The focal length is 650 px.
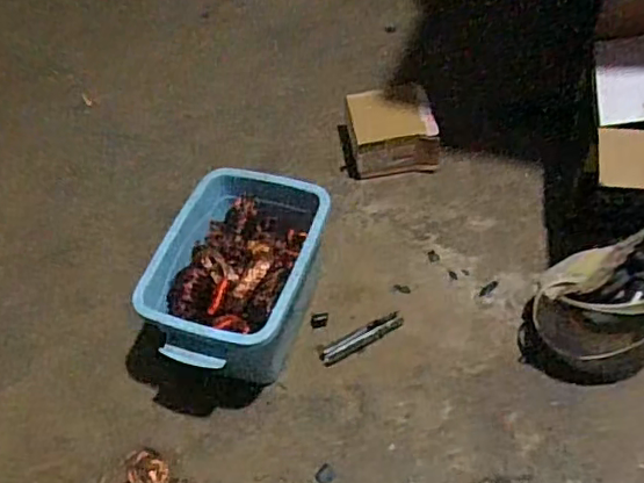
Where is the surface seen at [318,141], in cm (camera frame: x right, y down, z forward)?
(-0.7, -17.5, 114.1)

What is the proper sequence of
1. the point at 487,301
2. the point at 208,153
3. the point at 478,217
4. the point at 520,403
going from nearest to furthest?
the point at 520,403, the point at 487,301, the point at 478,217, the point at 208,153

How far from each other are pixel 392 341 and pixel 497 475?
213 mm

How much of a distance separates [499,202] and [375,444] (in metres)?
0.43

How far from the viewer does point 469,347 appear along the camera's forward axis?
898 millimetres

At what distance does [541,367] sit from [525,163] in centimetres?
36.0

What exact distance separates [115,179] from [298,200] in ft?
1.51

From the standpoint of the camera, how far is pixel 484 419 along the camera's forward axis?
836 mm

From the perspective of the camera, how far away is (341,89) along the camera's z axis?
1.20 meters

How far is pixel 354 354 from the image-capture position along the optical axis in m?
0.90

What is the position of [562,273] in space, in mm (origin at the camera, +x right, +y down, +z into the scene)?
(309, 41, 860)

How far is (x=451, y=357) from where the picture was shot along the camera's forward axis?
2.932ft

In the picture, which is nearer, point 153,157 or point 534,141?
point 534,141

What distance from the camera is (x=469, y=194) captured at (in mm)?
1057

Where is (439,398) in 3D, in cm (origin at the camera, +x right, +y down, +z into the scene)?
(15.2, 20.5, 86.0)

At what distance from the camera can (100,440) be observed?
0.85m

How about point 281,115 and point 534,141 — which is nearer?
point 534,141

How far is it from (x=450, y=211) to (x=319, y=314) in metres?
0.28

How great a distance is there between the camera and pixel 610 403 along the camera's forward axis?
2.698 feet

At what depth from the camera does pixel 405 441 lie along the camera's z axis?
0.83 meters

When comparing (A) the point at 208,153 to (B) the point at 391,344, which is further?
(A) the point at 208,153

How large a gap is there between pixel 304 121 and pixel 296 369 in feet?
1.59

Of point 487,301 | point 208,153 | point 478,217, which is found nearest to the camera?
point 487,301
